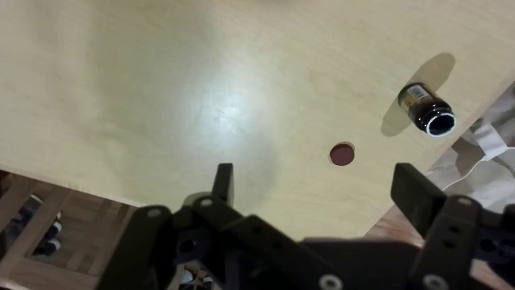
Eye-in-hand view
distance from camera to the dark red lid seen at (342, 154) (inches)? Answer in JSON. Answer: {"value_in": 19.8}
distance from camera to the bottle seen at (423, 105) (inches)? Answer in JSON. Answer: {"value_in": 15.4}
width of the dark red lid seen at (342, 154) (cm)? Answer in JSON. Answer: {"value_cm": 4.3}
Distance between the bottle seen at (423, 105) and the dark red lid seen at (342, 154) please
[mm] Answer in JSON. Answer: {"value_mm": 151}
